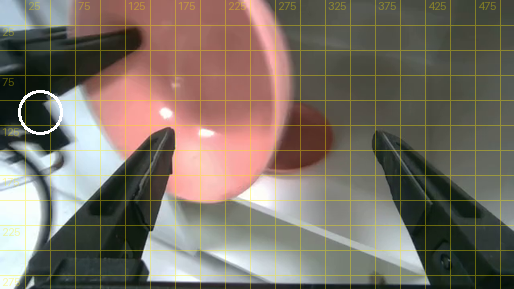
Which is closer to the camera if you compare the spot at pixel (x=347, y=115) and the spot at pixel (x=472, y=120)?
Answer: The spot at pixel (x=472, y=120)
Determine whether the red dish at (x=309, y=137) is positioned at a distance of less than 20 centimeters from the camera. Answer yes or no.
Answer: No
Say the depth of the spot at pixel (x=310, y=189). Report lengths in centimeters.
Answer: About 36.4 centimeters
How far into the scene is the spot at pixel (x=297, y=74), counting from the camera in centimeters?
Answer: About 56.6 centimeters
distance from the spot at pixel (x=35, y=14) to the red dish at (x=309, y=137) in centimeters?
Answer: About 35.5 centimeters
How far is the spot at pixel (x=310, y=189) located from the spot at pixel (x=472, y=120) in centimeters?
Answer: About 20.5 centimeters
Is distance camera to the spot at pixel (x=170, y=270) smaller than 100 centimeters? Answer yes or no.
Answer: Yes
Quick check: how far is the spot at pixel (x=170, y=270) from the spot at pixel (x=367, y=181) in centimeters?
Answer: About 56.3 centimeters
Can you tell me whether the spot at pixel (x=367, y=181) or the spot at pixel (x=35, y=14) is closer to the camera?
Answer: The spot at pixel (x=35, y=14)
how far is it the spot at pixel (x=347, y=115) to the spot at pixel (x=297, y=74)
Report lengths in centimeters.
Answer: About 15.6 centimeters
